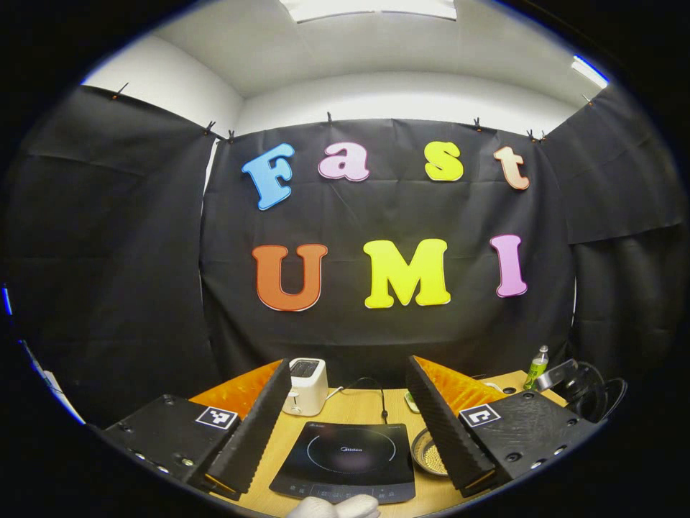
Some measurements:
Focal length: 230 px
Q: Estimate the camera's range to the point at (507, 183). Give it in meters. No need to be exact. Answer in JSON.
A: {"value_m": 0.86}
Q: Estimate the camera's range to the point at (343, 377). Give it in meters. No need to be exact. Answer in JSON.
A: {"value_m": 0.83}
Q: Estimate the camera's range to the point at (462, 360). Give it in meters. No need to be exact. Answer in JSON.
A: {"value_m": 0.78}
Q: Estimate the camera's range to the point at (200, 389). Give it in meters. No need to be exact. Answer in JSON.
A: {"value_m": 0.70}
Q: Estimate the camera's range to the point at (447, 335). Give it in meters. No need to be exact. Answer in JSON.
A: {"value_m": 0.81}
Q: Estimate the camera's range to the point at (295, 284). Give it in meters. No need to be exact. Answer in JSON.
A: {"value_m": 0.90}
